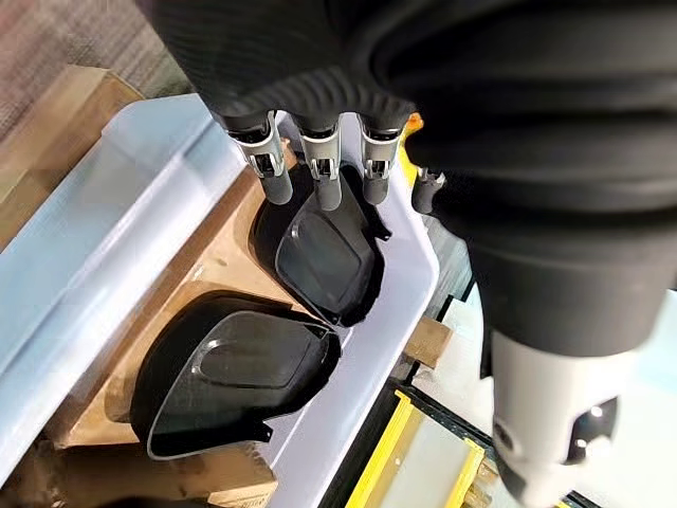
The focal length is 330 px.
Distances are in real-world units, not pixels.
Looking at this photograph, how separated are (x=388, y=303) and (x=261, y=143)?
17.10 inches

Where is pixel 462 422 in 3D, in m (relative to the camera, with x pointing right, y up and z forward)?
(0.479, -0.610, 1.352)

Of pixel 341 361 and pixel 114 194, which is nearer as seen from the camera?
pixel 114 194

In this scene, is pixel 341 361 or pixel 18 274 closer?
pixel 18 274

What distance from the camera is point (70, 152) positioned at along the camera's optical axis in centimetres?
36.1

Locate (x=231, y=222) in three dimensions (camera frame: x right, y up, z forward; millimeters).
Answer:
(-95, 42, 275)

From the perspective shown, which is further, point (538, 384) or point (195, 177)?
point (195, 177)

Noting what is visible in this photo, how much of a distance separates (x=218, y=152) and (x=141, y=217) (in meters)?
0.052

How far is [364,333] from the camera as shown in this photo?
524 mm

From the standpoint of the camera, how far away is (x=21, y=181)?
0.345 meters

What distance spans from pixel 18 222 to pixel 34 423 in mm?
309

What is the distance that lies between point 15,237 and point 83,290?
29.6 centimetres

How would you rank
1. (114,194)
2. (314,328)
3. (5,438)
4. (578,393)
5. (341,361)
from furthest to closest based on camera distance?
(341,361) > (314,328) > (114,194) > (5,438) > (578,393)

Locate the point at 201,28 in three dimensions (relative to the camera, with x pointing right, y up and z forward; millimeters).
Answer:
(-29, 49, 66)

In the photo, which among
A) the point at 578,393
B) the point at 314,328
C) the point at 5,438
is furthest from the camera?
the point at 314,328

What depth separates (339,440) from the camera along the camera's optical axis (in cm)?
46.1

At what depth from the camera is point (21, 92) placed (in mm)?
451

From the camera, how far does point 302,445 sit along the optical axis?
0.466 meters

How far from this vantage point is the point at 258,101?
8.7 centimetres

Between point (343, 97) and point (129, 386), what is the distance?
0.271m

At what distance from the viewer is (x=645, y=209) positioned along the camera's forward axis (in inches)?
1.81

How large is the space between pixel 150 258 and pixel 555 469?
7.04 inches

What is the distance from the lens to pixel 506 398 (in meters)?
0.075
